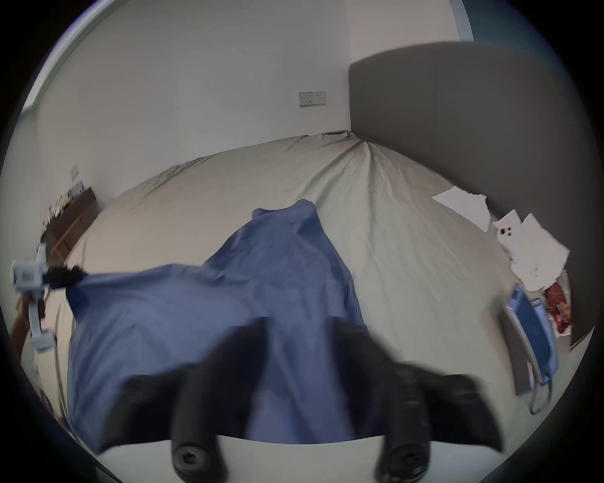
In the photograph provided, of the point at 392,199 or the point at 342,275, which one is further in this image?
the point at 392,199

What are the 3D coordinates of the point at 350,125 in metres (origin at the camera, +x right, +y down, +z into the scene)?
(0.326, -0.777, 1.007)

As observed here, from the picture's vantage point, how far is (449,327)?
0.511ft

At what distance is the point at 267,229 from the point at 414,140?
65.6 centimetres

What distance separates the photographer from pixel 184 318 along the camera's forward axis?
7.32 inches

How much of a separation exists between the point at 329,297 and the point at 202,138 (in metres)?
1.234

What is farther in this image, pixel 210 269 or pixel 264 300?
pixel 210 269

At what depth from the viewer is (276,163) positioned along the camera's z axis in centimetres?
63.8

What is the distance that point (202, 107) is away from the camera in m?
0.786

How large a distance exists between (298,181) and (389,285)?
0.369m

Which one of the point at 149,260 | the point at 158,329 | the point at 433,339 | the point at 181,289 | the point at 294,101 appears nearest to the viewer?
the point at 433,339

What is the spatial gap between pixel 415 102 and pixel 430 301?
26.72 inches

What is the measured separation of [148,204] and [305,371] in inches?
32.84

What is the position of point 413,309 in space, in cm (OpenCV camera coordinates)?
(14.0, 8.5, 18.6)

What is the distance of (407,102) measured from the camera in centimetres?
47.0

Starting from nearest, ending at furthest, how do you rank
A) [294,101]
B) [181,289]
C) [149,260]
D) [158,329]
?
1. [158,329]
2. [181,289]
3. [149,260]
4. [294,101]

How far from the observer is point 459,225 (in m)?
0.285

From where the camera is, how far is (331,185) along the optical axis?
442mm

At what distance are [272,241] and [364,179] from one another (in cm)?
33.3

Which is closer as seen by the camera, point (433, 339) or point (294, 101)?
point (433, 339)

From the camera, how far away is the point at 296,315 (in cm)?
18.4

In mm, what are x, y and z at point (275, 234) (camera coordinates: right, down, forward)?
(-41, -11, 274)

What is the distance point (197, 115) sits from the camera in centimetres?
80.9
